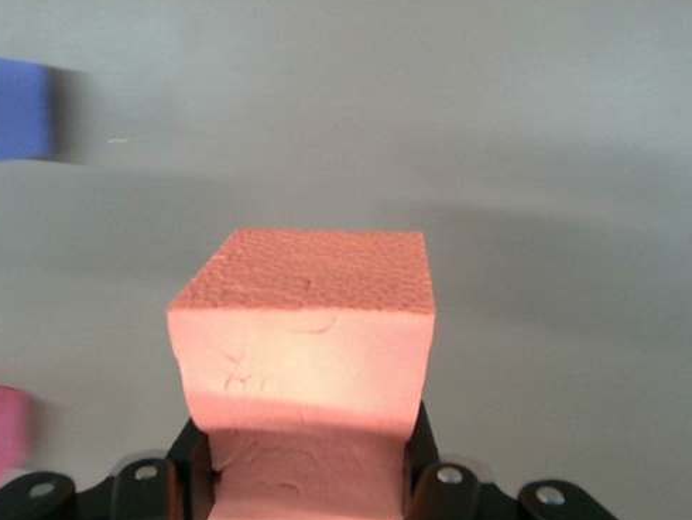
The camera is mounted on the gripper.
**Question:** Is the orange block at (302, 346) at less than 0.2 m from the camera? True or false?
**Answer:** True

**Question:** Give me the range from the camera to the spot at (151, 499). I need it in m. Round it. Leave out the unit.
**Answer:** 0.11

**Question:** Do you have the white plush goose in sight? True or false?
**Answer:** False

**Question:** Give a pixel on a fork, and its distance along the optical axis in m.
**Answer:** Not in view

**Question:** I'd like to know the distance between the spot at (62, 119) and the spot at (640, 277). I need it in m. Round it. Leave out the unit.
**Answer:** 0.40

